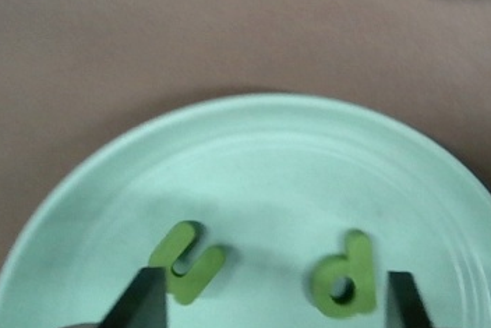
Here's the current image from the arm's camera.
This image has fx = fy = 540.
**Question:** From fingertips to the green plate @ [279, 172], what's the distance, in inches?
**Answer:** 2.0 inches

